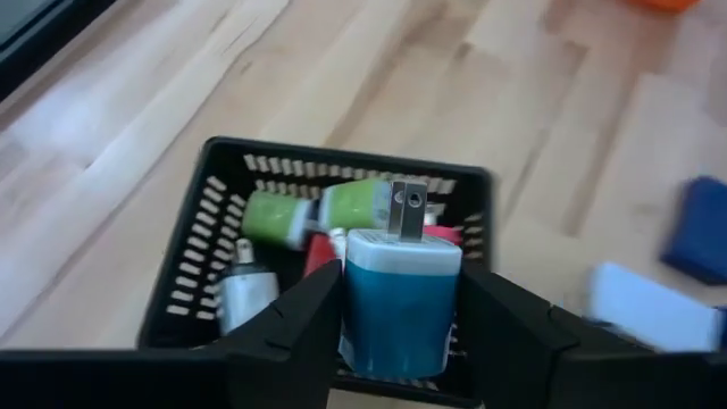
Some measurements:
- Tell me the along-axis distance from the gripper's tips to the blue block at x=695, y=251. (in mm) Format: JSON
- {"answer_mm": 93}
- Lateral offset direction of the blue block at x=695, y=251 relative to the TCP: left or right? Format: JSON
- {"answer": "right"}
